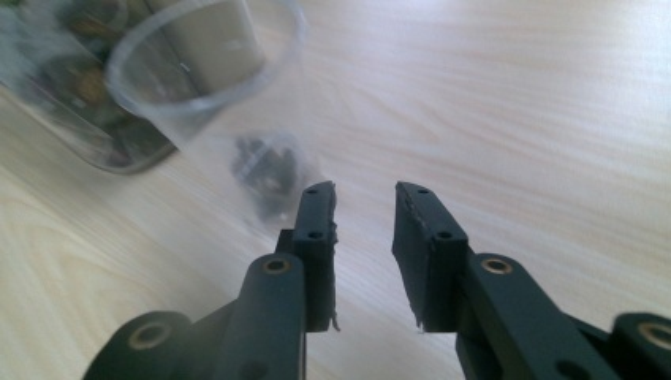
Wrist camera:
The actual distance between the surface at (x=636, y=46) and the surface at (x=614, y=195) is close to 122 millimetres.
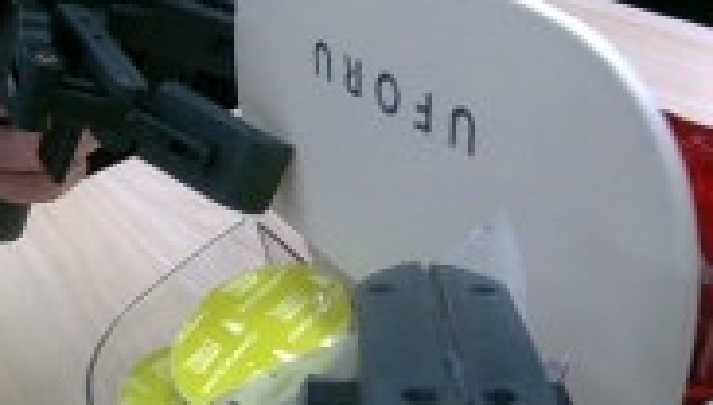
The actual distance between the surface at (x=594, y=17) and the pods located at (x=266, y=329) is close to 489 millimetres.
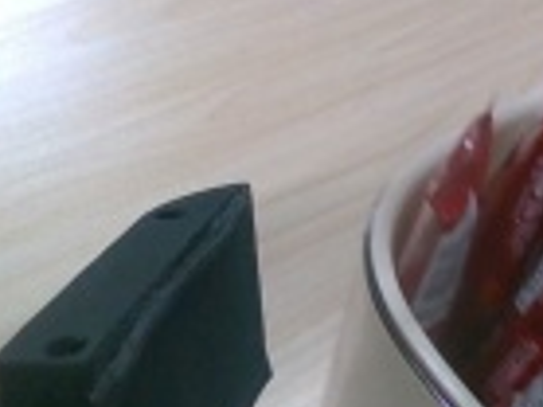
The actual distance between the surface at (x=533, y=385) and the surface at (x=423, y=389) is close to 27 millimetres.
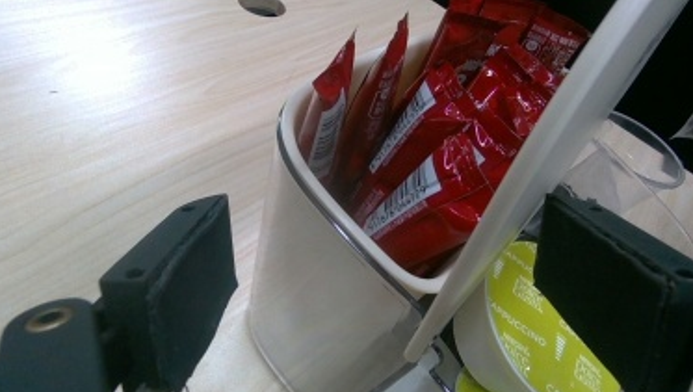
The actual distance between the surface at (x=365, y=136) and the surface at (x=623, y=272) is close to 90 millimetres.
